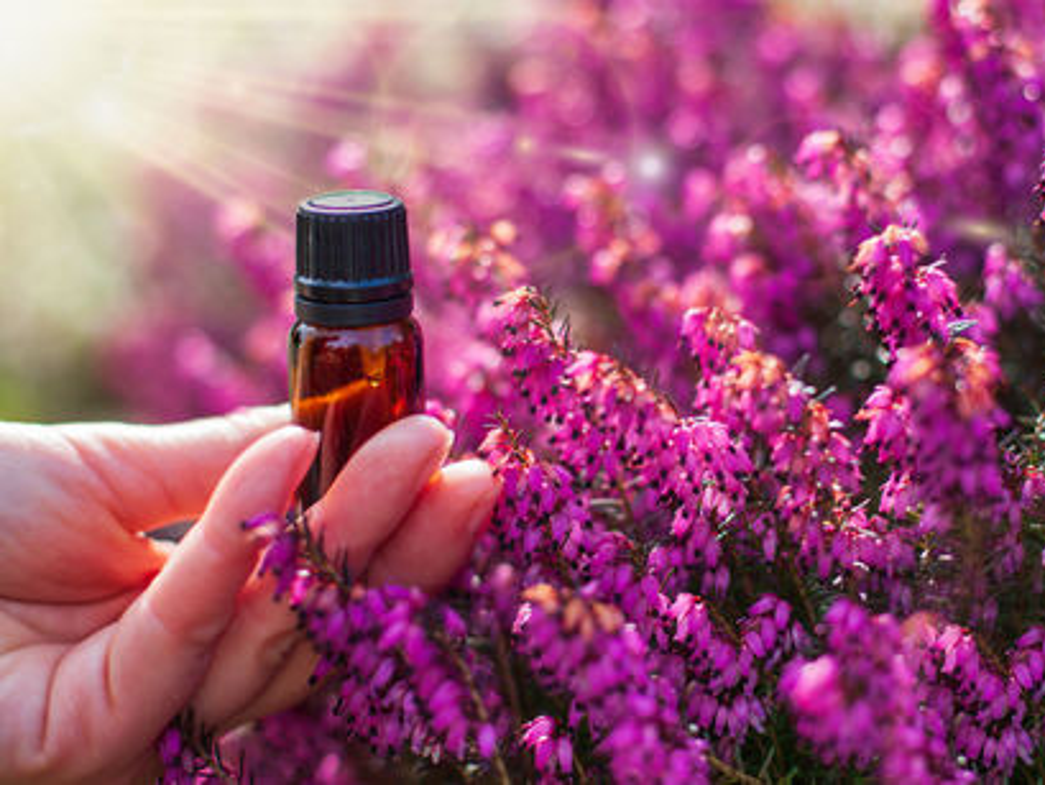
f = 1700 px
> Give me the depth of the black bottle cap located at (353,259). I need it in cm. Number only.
31.6
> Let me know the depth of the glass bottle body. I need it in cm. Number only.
33.2
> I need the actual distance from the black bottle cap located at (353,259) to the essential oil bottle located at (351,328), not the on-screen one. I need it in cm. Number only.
1.5
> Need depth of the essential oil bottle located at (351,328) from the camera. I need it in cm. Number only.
32.3
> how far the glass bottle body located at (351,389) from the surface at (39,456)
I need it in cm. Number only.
7.5
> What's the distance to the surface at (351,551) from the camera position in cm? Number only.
33.2
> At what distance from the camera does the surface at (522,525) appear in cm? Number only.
32.3
